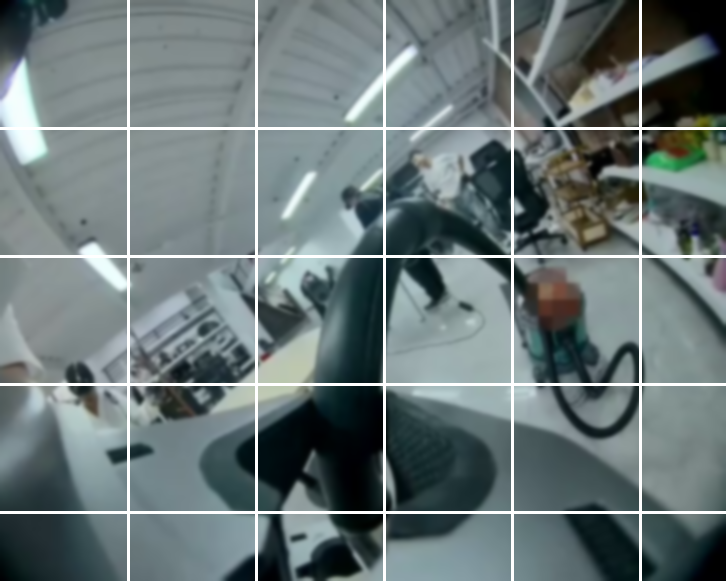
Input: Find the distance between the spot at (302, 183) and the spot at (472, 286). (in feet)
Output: 9.1
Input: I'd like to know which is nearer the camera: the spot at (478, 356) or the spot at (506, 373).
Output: spot at (506, 373)
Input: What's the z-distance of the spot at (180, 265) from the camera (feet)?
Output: 9.0
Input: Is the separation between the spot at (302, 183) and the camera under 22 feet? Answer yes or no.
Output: Yes
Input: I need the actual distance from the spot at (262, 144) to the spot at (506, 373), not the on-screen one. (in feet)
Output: 10.6
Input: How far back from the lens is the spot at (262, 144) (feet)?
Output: 6.4
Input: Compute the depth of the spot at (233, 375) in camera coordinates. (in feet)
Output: 7.3
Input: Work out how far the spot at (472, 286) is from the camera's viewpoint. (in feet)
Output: 6.6
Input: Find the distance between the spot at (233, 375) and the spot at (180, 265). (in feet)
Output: 7.7
